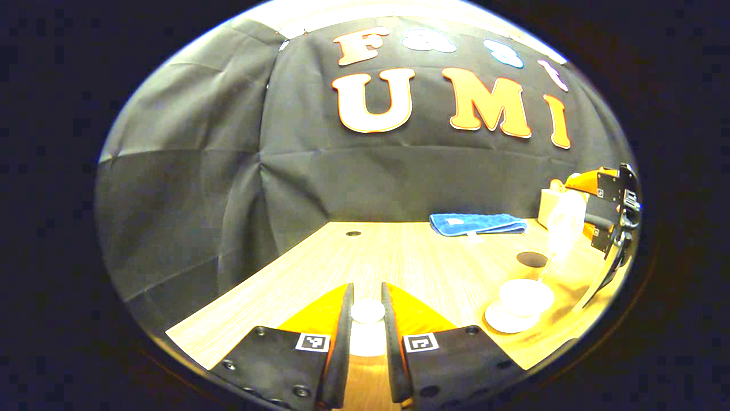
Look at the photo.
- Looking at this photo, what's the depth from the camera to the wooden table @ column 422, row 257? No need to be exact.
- Roughly 42 centimetres
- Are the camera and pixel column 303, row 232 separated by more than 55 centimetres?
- Yes
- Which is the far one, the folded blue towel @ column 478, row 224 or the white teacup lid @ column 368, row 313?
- The folded blue towel
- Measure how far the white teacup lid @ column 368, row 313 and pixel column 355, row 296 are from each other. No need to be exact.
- Roughly 19 centimetres
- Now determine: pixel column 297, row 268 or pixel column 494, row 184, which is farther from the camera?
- Pixel column 494, row 184
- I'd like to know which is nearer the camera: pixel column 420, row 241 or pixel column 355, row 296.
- Pixel column 355, row 296
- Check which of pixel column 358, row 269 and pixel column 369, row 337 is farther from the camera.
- Pixel column 358, row 269
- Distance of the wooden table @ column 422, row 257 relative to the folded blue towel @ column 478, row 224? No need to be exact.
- Roughly 30 centimetres
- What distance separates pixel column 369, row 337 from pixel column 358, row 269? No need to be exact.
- Roughly 29 centimetres
